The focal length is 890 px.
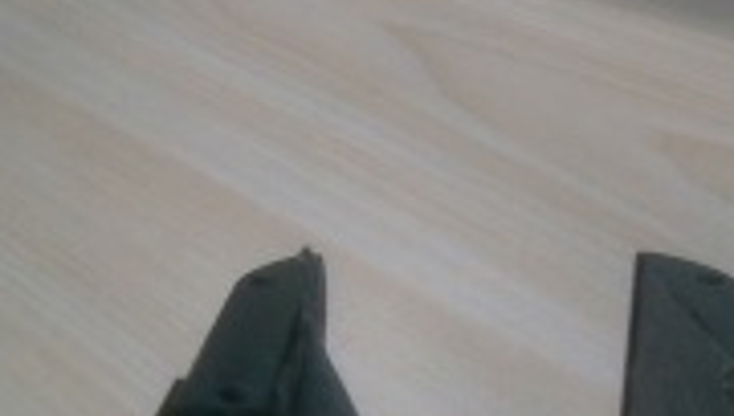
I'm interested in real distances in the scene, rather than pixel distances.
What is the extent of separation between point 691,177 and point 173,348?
117 millimetres

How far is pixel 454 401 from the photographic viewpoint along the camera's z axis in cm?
16.3

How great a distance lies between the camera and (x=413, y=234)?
19.5cm

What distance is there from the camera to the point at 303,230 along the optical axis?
0.663ft

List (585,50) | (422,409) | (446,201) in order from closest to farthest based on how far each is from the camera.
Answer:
(422,409)
(446,201)
(585,50)

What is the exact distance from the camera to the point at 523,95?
8.73 inches

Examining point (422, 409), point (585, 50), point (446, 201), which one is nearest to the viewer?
point (422, 409)

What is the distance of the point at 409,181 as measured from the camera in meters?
0.207

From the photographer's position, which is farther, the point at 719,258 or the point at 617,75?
the point at 617,75

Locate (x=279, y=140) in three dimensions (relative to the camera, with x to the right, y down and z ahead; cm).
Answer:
(-2.2, -1.7, 22.6)

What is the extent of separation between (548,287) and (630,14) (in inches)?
3.77

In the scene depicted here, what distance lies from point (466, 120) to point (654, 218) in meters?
0.054

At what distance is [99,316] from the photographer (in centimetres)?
19.6

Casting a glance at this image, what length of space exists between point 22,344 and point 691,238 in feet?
0.474

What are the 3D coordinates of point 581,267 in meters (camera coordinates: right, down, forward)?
(0.044, 0.012, 0.181)

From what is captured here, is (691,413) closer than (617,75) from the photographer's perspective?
Yes

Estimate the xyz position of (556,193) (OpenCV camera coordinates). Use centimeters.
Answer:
(4.2, -0.3, 19.6)

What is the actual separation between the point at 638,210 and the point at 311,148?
0.264 ft

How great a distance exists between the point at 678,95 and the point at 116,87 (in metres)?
0.152

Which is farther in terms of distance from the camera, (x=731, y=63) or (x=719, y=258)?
(x=731, y=63)

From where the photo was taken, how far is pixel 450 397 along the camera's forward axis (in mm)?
164

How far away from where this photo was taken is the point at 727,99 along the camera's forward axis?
0.208 metres

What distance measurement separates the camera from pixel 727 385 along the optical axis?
7.6 cm
